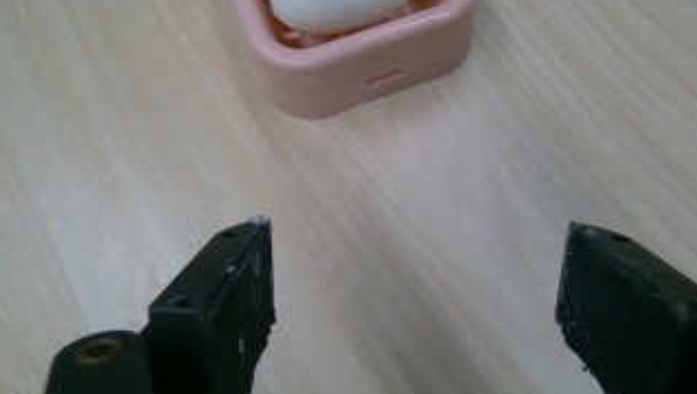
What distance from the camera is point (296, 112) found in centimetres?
18.5

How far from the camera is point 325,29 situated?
0.531 feet

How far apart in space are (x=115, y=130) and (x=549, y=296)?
0.177m

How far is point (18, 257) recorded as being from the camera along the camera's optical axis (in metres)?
0.180

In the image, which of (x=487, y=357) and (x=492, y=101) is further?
(x=492, y=101)

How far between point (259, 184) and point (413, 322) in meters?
0.076

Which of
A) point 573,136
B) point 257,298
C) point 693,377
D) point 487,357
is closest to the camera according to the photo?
point 693,377

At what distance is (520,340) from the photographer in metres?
0.159

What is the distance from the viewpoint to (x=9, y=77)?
20.5 centimetres

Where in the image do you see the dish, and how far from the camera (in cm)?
[345,51], 15.9 cm

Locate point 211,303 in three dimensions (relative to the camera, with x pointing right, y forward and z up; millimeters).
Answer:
(-20, 70, -15)

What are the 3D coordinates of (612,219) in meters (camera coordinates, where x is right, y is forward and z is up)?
(0.096, 0.169, -0.008)

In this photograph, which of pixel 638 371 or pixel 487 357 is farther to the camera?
pixel 487 357

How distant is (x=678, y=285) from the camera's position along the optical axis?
69 mm

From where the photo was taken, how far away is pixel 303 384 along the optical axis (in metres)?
0.160

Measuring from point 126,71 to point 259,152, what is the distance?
0.227 ft

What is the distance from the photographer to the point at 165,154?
18.9 centimetres

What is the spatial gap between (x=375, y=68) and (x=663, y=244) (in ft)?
0.397
